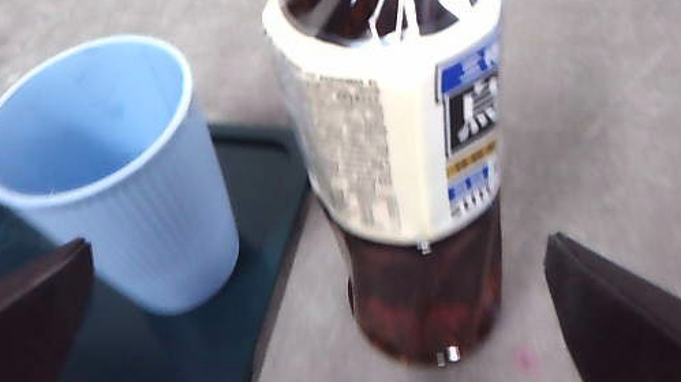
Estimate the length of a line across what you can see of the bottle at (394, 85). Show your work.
Real size ≈ 5.7 cm
Edge pixels: (282, 84), (499, 87)
Size in the image = √((499 − 282)² + (87 − 84)²) = 217 px
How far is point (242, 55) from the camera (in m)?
0.402
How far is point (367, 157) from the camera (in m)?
0.156
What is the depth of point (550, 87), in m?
0.339
